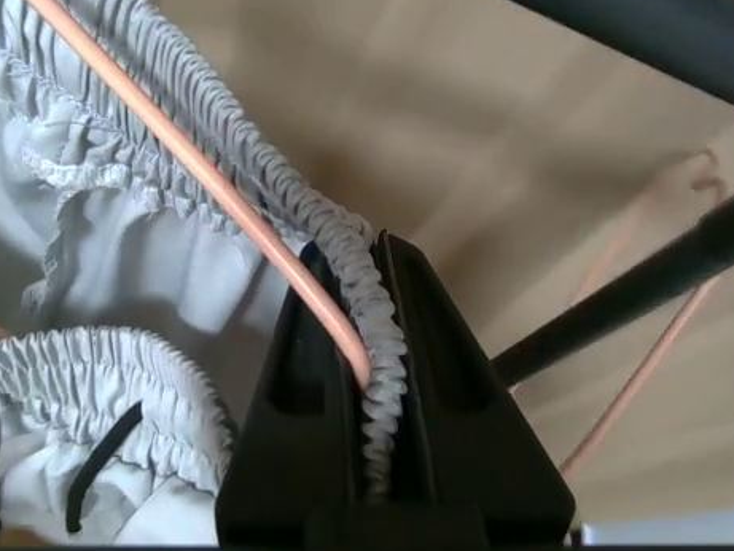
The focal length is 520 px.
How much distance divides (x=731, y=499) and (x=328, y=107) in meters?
0.940

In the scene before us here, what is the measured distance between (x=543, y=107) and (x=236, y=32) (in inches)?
11.03

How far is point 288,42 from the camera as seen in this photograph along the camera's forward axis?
0.440m

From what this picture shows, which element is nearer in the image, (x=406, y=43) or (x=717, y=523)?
(x=406, y=43)

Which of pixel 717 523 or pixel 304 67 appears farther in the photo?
pixel 717 523

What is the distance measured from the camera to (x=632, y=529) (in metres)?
1.095

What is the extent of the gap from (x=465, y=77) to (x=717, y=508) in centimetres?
91.8

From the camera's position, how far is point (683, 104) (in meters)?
0.465

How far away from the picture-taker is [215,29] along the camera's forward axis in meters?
0.429

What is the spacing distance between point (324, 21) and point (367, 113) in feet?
0.339

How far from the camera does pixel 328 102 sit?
0.493 meters

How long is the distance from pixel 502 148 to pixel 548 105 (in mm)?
61

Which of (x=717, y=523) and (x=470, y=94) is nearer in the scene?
(x=470, y=94)

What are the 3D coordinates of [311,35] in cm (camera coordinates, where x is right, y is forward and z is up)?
(-4.6, 43.3, 20.1)

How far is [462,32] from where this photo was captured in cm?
42.4

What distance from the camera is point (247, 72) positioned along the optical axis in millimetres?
466

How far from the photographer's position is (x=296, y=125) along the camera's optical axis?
51.9 cm

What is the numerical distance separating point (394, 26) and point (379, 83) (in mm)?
58

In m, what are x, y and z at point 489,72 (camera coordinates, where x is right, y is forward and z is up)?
(0.106, 0.455, 0.174)

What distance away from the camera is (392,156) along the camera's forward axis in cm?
55.2

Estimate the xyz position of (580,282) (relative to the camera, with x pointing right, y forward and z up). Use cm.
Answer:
(28.2, 71.1, -1.0)
